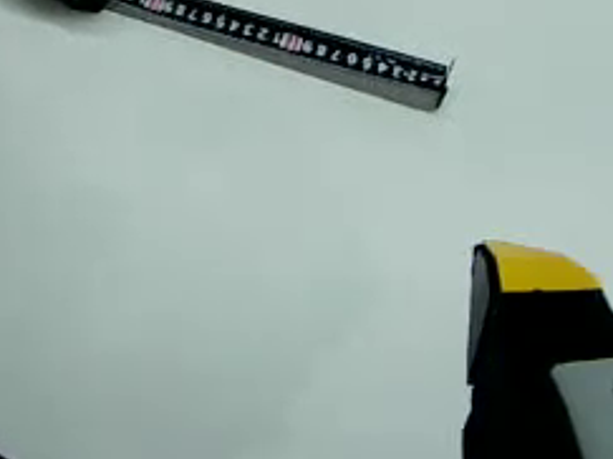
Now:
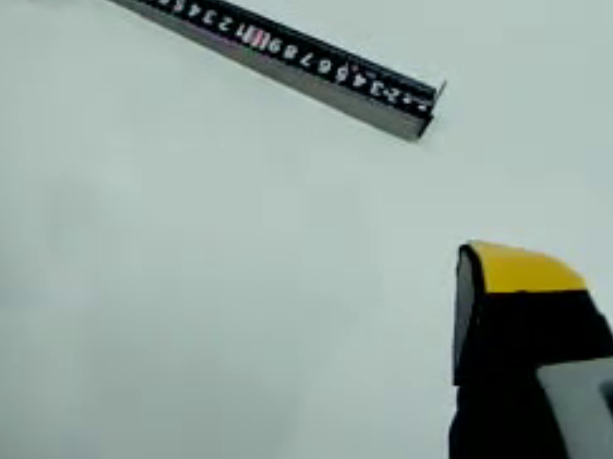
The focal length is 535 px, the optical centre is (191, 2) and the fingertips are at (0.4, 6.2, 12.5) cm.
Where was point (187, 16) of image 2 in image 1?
[229, 31]
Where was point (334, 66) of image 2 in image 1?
[360, 58]
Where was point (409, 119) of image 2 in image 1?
[427, 94]
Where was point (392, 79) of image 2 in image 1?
[409, 62]
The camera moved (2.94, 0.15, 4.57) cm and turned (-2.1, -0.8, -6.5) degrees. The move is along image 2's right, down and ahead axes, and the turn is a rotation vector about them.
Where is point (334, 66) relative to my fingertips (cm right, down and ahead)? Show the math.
In image 1: (360, 58)
Lens distortion: too large to triangulate
Estimated depth ≈ 27.1 cm
Right of the camera ≈ 7.4 cm
Down from the camera ≈ 3.4 cm
From the fingertips = (right, down, depth) − fingertips = (7.4, 3.4, 27.1) − (0.4, 6.2, 12.5) = (7.0, -2.8, 14.6) cm
If I closed now, would that point be between the fingertips? no
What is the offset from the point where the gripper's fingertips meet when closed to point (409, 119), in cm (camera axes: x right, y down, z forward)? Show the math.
In image 1: (427, 94)
Lens distortion: too large to triangulate
Estimated depth ≈ 24.9 cm
Right of the camera ≈ 11.0 cm
Down from the camera ≈ 5.9 cm
From the fingertips = (right, down, depth) − fingertips = (11.0, 5.9, 24.9) − (0.4, 6.2, 12.5) = (10.6, -0.3, 12.4) cm
If I closed now, would that point be between the fingertips? no
